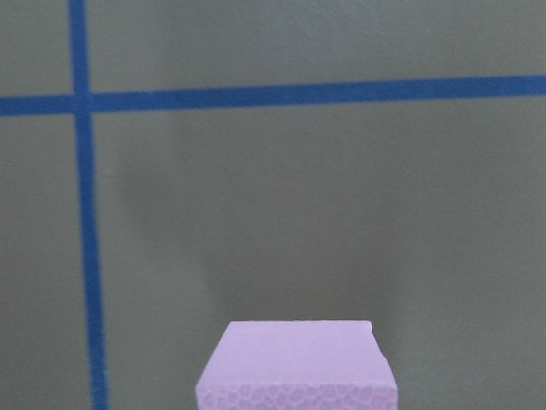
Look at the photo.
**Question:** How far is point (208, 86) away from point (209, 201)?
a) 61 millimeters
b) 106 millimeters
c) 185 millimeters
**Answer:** a) 61 millimeters

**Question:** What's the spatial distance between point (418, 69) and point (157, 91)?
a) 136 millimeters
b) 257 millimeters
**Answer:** a) 136 millimeters

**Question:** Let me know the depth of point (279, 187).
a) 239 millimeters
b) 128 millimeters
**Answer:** a) 239 millimeters

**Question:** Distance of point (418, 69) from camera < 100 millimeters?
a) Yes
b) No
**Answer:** b) No

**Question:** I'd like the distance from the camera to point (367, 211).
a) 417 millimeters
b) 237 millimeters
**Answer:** b) 237 millimeters

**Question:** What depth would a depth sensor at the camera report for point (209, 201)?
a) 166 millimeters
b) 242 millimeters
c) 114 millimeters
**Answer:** b) 242 millimeters

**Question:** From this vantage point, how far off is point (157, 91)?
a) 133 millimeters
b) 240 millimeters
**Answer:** b) 240 millimeters

